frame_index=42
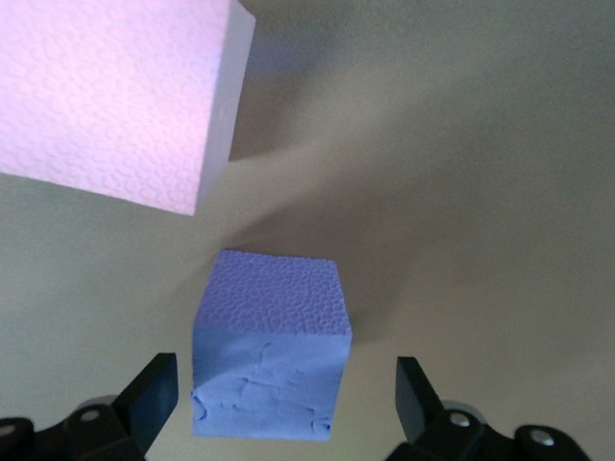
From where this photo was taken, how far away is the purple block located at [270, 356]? Roughly 0.142 m.
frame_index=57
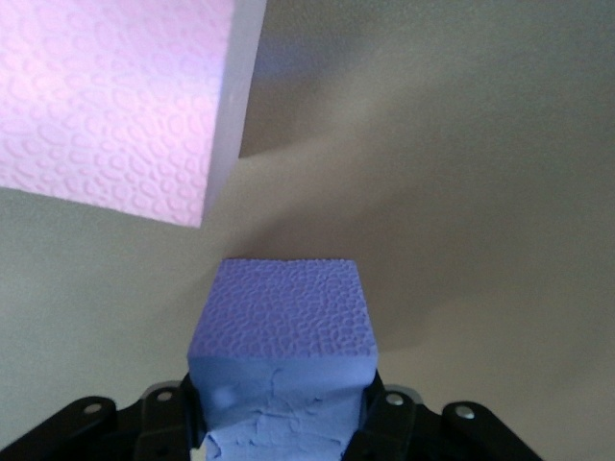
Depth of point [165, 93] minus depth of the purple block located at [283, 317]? Roughly -0.055 m.
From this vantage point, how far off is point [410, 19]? Roughly 0.126 m.
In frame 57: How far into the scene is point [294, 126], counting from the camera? Roughly 0.140 m.
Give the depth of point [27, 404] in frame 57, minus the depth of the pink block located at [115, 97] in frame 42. 0.102 m.
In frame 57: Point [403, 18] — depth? Roughly 0.126 m.
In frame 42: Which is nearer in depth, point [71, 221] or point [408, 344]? Point [71, 221].
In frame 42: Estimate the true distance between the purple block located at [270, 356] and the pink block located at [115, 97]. Roughly 0.101 m.
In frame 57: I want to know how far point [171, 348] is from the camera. Roughly 0.184 m.
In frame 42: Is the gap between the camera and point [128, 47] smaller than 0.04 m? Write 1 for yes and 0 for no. 0
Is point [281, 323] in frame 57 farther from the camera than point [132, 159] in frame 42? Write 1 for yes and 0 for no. 1
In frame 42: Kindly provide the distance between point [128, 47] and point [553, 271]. Roughly 0.219 m.
